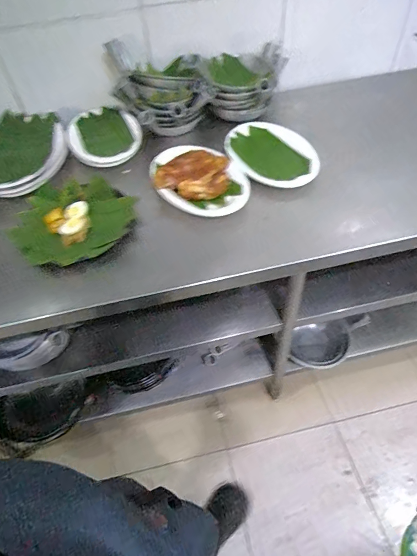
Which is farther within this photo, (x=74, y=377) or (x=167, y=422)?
(x=167, y=422)

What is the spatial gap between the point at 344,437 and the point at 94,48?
159.8 cm

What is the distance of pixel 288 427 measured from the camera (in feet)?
4.652

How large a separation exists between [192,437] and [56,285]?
931mm

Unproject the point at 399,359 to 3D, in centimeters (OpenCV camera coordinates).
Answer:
(79.2, 33.2, 156.4)

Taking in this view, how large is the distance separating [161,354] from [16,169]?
71.1cm

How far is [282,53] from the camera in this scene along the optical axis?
112.1cm

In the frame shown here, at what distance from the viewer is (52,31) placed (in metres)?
0.980

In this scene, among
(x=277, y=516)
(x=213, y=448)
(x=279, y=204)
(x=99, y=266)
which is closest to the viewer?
(x=99, y=266)

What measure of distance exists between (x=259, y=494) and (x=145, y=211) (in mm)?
1055

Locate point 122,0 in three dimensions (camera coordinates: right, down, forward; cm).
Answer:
(-24.3, -78.4, 95.7)

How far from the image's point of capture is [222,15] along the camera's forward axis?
40.54 inches

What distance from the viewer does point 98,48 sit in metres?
1.078

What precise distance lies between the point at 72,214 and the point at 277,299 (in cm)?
56.9

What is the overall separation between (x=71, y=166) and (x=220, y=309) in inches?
22.73

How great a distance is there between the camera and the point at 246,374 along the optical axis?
131.8 centimetres

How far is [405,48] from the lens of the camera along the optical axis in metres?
1.236

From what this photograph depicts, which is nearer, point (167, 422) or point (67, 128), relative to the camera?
point (67, 128)

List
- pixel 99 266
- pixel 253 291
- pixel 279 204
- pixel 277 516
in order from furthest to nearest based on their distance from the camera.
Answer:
pixel 277 516
pixel 253 291
pixel 279 204
pixel 99 266

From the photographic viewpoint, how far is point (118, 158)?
960mm

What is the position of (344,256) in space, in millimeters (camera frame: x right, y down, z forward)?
(271, -46, 733)

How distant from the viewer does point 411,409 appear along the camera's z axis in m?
1.466

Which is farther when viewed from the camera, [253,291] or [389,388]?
[389,388]
